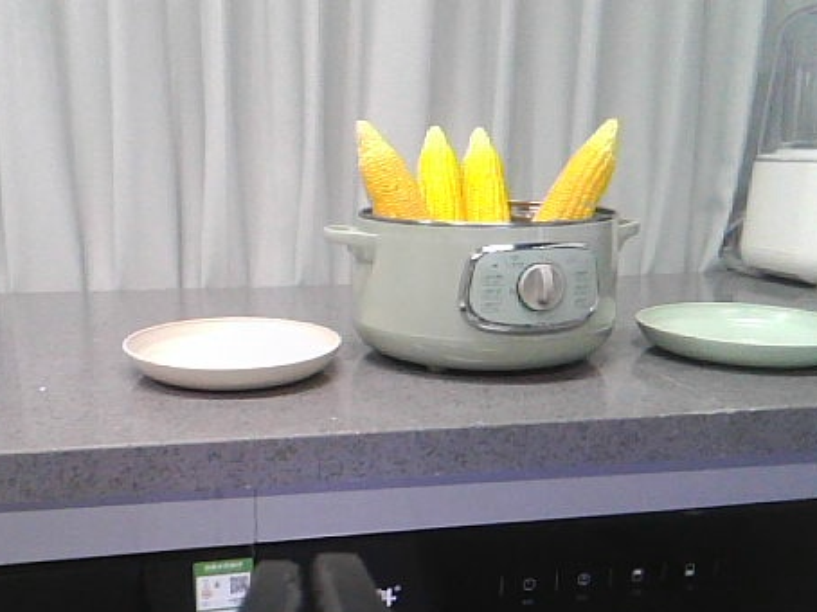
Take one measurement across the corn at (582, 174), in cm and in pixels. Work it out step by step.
Physical span ≈ 4.2 cm
Edge pixels: (566, 165), (605, 187)
Apparent span = sqrt((605 - 566)^2 + (187 - 165)^2) = 45 px
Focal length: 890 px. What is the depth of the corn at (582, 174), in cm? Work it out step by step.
Distance = focal length * physical span / apparent span = 890 * 4.2 / 45 = 83.1 cm
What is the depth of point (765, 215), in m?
1.242
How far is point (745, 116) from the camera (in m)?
1.277
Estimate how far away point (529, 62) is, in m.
1.226
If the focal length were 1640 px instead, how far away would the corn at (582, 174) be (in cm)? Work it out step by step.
Distance = focal length * physical span / apparent span = 1640 * 4.2 / 45 = 153.1 cm
